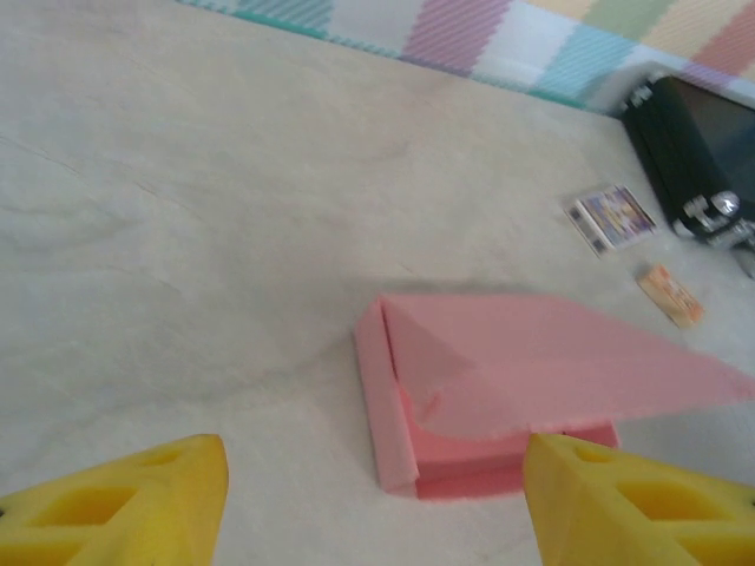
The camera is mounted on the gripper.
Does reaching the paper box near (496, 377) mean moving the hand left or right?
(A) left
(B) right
B
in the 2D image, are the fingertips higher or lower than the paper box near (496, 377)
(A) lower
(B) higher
A
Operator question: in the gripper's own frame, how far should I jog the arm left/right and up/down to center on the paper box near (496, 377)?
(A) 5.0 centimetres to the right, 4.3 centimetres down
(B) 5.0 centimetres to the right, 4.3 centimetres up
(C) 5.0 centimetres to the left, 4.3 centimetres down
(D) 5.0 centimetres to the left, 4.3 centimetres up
A
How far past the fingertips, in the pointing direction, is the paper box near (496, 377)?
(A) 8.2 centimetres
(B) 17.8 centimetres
A
